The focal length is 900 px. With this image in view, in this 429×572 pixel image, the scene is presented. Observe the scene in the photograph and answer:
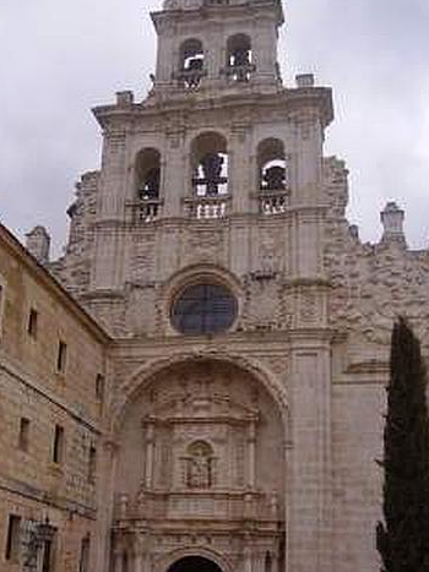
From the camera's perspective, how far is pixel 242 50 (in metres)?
31.1

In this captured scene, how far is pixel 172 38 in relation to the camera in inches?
1224

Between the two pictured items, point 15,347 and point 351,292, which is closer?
point 15,347

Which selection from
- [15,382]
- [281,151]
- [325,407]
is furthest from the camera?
[281,151]

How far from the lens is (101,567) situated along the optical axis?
2423 centimetres

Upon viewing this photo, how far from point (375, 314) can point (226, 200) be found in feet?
19.5

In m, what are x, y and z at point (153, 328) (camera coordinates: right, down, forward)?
(-1.78, 1.26, 26.30)

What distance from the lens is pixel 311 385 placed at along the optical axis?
80.2 ft

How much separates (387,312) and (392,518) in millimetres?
8494

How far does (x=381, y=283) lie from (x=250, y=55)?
9.66 m

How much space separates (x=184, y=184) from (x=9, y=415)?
430 inches

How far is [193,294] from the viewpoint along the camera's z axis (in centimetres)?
2709

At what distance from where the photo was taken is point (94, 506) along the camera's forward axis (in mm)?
24461

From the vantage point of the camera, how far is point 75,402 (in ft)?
77.6

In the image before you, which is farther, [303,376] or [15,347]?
[303,376]

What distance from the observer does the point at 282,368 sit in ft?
81.8

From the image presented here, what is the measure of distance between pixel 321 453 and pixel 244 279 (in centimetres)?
567

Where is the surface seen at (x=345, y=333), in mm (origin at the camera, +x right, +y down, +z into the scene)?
(3654, 1338, 25053)

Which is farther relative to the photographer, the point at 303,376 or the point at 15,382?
the point at 303,376

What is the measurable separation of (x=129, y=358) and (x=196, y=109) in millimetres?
8489

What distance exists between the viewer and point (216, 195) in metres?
28.0

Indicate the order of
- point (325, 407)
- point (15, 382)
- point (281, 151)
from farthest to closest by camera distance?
point (281, 151) > point (325, 407) > point (15, 382)

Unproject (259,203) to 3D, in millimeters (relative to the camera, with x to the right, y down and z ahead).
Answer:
(1374, -2521, 27577)
